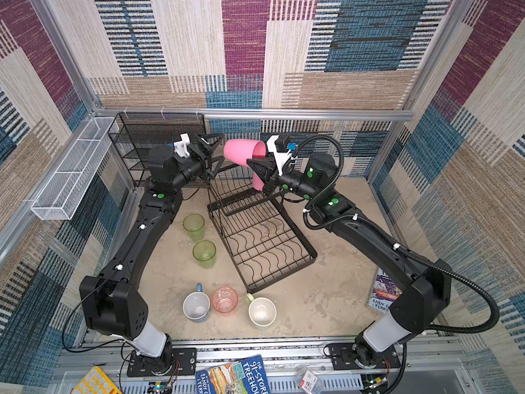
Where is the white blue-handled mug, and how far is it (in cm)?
(196, 304), 82.9 cm
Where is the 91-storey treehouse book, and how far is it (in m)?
(245, 376), 0.703 m
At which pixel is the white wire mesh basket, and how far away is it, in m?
(66, 184), 0.751 m
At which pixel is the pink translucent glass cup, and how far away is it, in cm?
(224, 299), 86.2 cm
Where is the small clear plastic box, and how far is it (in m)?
(307, 380), 0.699 m
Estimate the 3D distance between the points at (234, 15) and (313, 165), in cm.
54.3
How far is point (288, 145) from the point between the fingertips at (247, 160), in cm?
14.4
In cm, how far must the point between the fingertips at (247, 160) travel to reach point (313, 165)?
19.7
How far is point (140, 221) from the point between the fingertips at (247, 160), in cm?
31.2
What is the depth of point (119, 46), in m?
0.795
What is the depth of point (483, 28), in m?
0.676
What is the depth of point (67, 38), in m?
0.777
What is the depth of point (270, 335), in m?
0.805
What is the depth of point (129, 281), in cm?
44.3
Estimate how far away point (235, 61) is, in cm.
83.7
